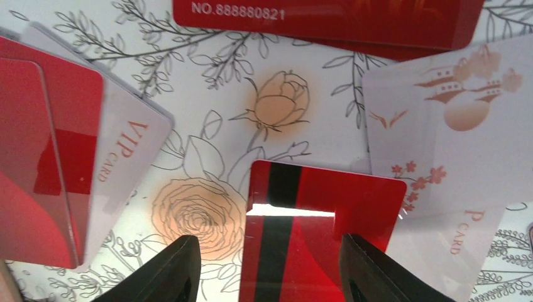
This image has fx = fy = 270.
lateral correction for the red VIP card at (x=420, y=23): Right.
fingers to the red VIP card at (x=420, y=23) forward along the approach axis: 1.2 centimeters.
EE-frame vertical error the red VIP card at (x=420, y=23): 7.2 centimeters up.
